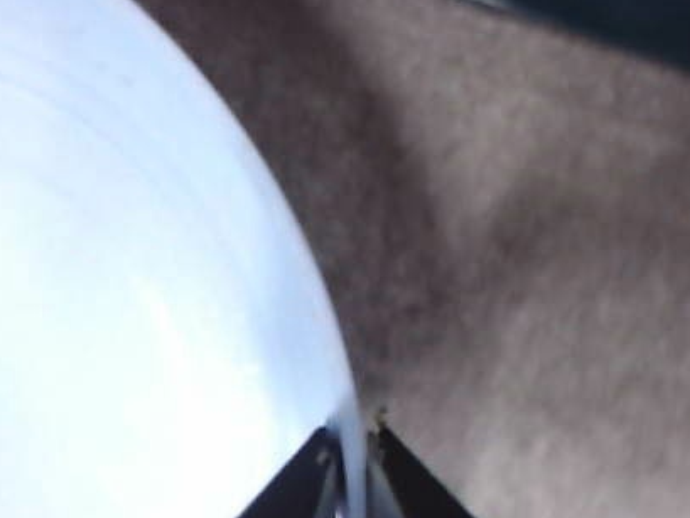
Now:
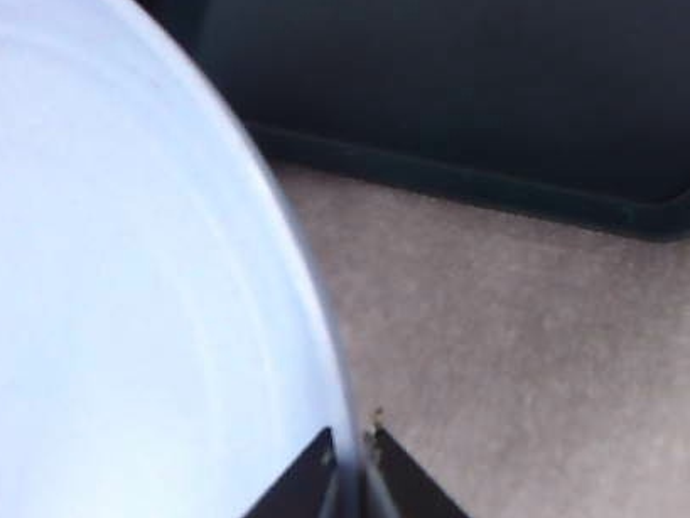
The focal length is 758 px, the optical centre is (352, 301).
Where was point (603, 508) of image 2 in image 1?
out of view
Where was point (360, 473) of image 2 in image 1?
on the gripper
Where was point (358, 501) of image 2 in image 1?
on the gripper
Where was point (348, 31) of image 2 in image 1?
out of view
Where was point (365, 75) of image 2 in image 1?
out of view
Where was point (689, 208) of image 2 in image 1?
out of view
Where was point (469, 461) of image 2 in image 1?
out of view
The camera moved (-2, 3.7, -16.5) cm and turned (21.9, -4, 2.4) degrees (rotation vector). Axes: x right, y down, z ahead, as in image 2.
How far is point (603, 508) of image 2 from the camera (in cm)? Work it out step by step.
Match in image 1: out of view, so can't triangulate
Estimated depth ~ 26.5 cm
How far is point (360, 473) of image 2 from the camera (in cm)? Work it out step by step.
Match in image 1: it moves with the camera, so can't triangulate
Estimated depth ~ 11.7 cm
